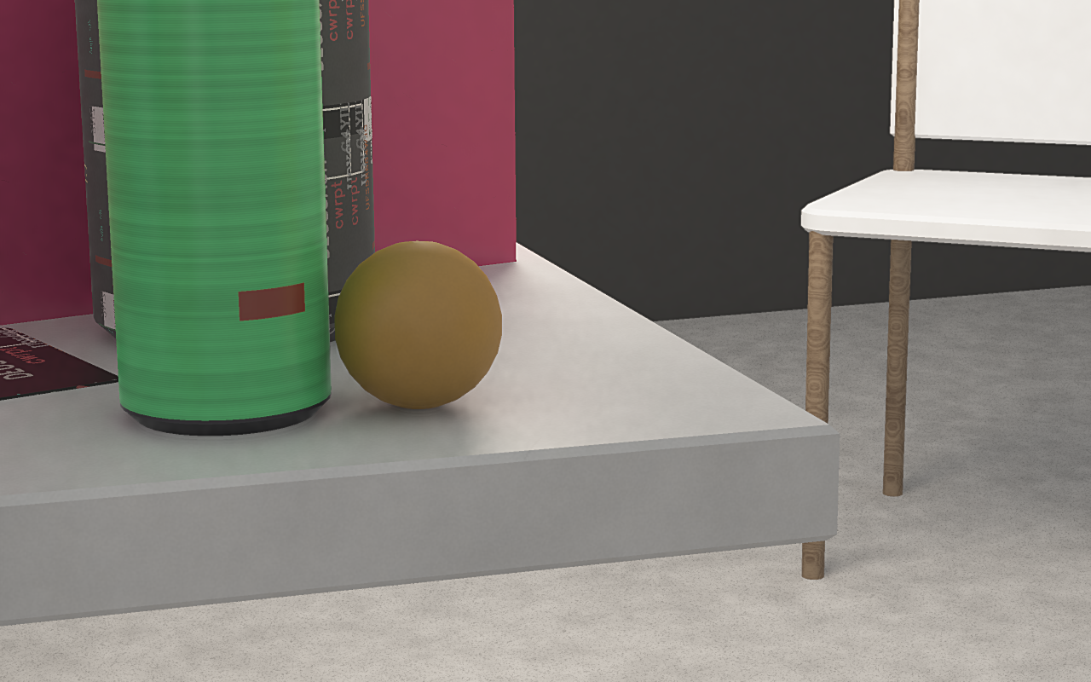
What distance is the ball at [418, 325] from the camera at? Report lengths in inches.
The range from the camera to the ball at [418, 325] is 18.2 inches.

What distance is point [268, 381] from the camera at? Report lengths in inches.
The range from the camera to point [268, 381] is 18.1 inches.

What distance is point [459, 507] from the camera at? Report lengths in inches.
The range from the camera to point [459, 507] is 17.5 inches.

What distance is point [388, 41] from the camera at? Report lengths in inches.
The range from the camera to point [388, 41] is 25.7 inches.

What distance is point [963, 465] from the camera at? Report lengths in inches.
The range from the camera to point [963, 465] is 111.4 inches.

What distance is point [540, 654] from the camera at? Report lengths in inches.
The range from the camera to point [540, 654] is 83.0 inches.

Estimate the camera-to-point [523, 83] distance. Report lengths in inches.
The distance from the camera to point [523, 83] is 144.3 inches.

